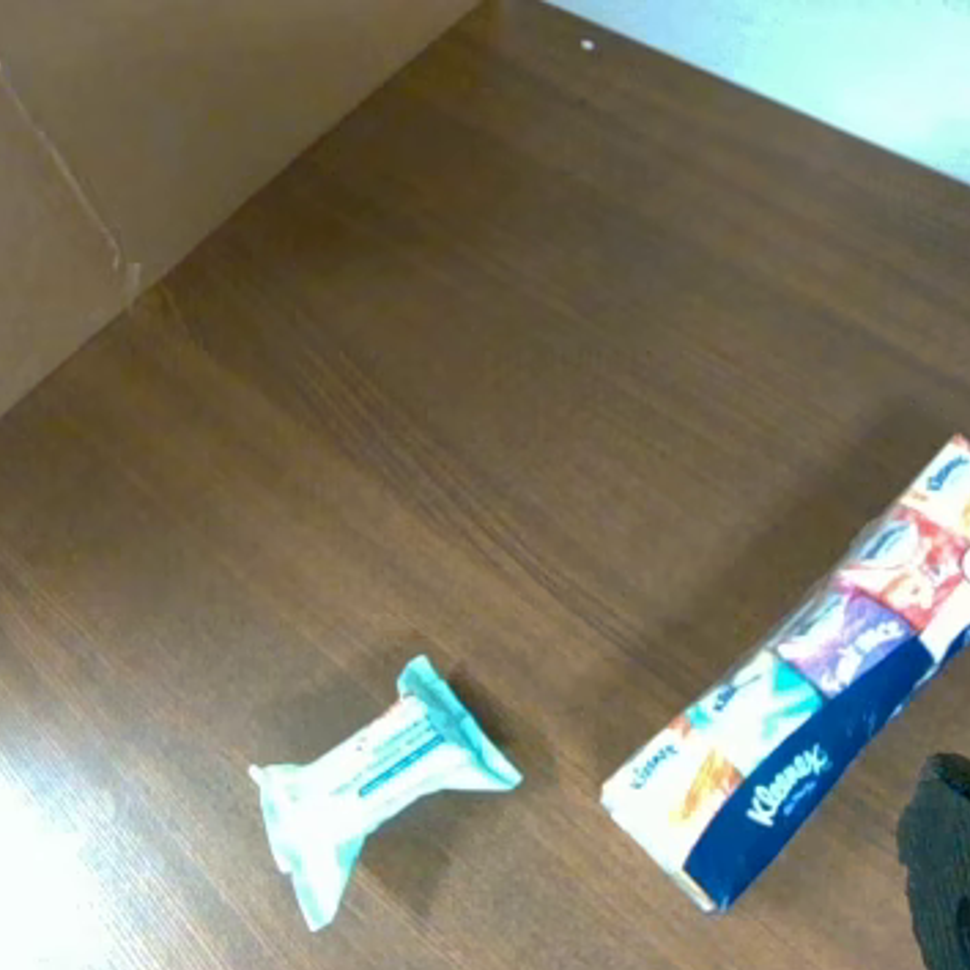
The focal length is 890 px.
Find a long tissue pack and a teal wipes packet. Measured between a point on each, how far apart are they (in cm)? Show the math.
Long tissue pack: pixel (724, 782), depth ≈ 40.3 cm
Teal wipes packet: pixel (420, 752), depth ≈ 43.7 cm
Offset in the image plane ≈ 14.0 cm
Depth offset = 43.7 - 40.3 = 3.4 cm
Total distance = √(offset in the image plane² + depth offset²) = √(14.0² + 3.4²) = 14.4 cm
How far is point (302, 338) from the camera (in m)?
0.621
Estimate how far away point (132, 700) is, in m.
0.516
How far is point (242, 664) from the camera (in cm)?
51.8
